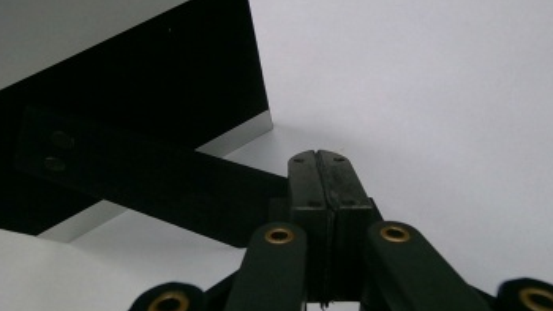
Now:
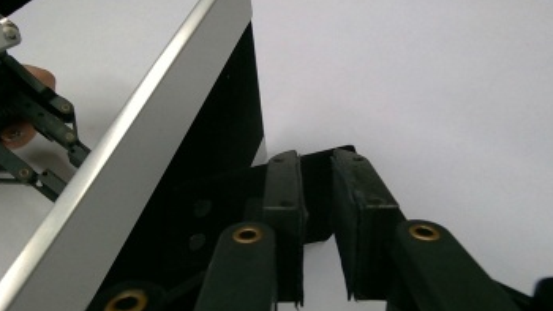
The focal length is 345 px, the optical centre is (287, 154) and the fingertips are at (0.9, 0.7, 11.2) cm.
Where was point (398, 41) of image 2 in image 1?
[415, 22]
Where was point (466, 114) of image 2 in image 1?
[489, 107]
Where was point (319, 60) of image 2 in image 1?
[326, 38]
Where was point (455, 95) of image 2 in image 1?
[477, 85]
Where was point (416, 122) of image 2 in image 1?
[431, 114]
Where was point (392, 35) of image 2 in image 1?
[408, 15]
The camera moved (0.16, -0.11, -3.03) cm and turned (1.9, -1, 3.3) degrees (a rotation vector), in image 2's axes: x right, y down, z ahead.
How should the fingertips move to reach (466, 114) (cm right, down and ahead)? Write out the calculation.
In image 1: (489, 107)
Lens distortion: small
Without the rotation = (489, 107) rotated by (-1.9, 1, -3.3) degrees = (493, 106)
Parallax in x = 493 - 466 = 27 px
Pixels from centre = 493 - 287 = 206 px
Depth = (focal length * move right - pixels from centre * move ahead) / parallax = (345 * 0.16 - 206 * (-3.03)) / 27 = (55.2 - (-624.18)) / 27 = 679.38 / 27 = 25.2 cm
Right of the camera ≈ 13.3 cm
Down from the camera ≈ -2.9 cm
From the fingertips = (right, down, depth) - fingertips = (13.3, -2.9, 25.2) - (0.9, 0.7, 11.2) = (12.4, -3.6, 14.0) cm
Between the fingers? no
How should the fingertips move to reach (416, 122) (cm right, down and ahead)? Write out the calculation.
In image 1: (431, 114)
Lens distortion: small
Without the rotation = (431, 114) rotated by (-1.9, 1, -3.3) degrees = (435, 117)
Parallax in x = 435 - 416 = 19 px
Pixels from centre = 435 - 287 = 148 px
Depth = (focal length * move right - pixels from centre * move ahead) / parallax = (345 * 0.16 - 148 * (-3.03)) / 19 = (55.2 - (-448.44)) / 19 = 503.64 / 19 = 26.5 cm
Right of the camera = (x - centre x) * depth / focal length = (416 - 287) * 26.5 / 345 = 9.9 cm
Down from the camera = (y - centre y) * depth / focal length = (122 - 154) * 26.5 / 345 = -2.5 cm
From the fingertips = (right, down, depth) - fingertips = (9.9, -2.5, 26.5) - (0.9, 0.7, 11.2) = (9.0, -3.2, 15.3) cm
Between the fingers? no
